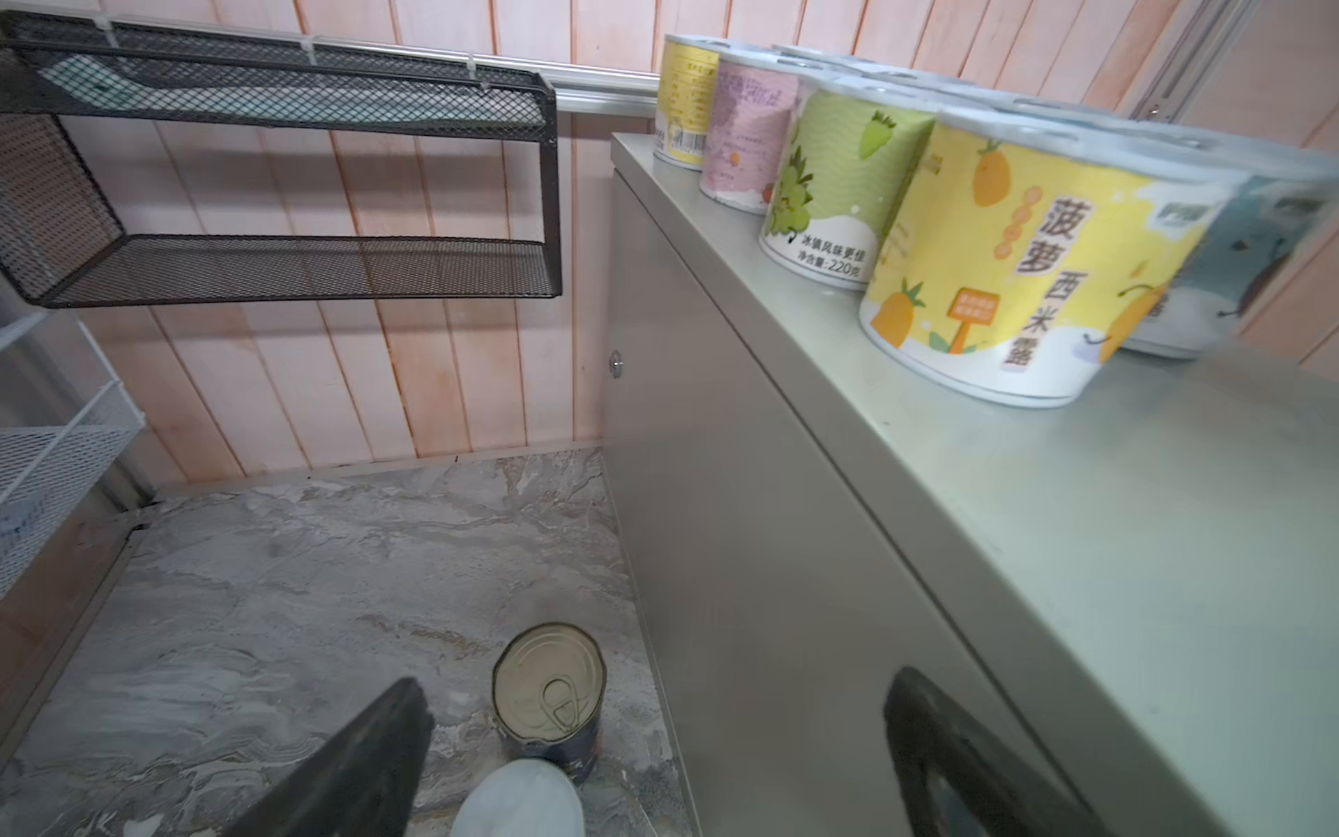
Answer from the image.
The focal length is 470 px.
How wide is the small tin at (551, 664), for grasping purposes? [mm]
I'd put it at 70 millimetres.

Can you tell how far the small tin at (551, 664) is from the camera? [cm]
Depth: 31.6 centimetres.

